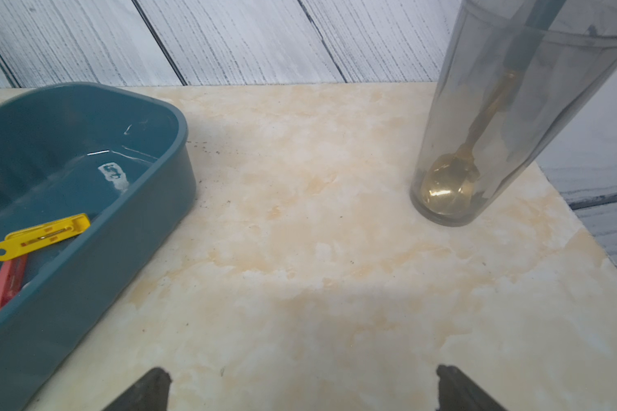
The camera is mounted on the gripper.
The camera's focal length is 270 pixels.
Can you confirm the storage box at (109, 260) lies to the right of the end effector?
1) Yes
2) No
2
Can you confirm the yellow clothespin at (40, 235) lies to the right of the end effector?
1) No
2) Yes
1
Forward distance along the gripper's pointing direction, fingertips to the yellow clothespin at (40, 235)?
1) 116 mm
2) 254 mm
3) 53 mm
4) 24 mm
1
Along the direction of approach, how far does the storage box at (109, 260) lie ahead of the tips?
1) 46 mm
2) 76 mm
2
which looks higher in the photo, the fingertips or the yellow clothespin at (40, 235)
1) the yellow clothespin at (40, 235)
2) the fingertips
1
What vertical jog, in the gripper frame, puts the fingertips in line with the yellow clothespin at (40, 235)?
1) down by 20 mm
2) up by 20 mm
1
